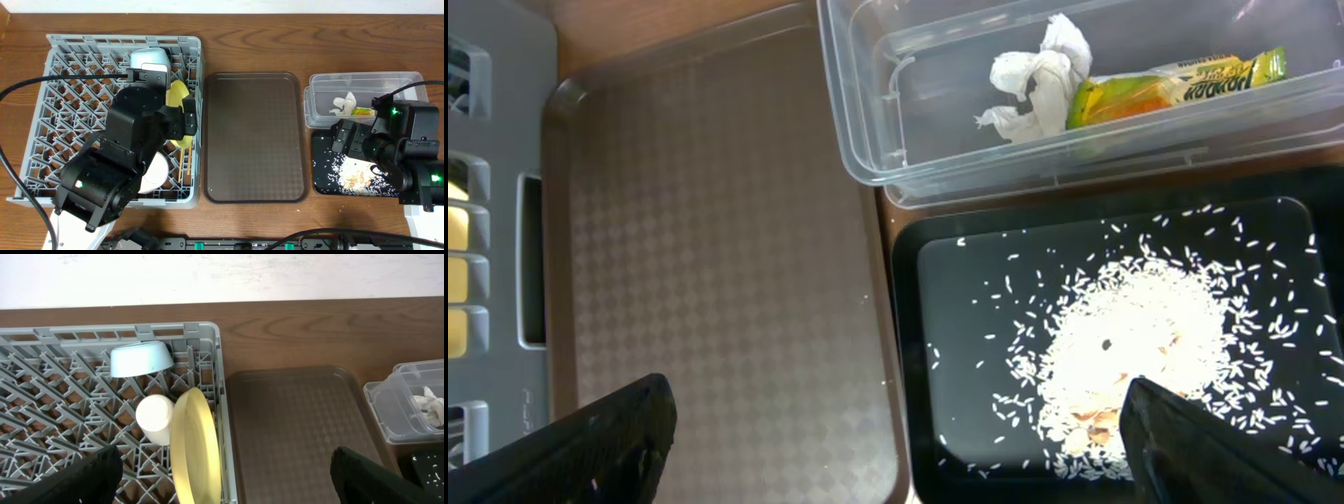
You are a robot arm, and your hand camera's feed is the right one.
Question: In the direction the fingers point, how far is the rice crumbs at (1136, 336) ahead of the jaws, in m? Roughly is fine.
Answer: About 0.17 m.

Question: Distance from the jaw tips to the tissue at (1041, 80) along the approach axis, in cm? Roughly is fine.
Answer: That'd be 23 cm.

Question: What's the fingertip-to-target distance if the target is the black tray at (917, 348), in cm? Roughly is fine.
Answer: Close to 23 cm.

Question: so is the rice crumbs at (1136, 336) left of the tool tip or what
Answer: no

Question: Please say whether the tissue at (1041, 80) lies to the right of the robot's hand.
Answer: yes

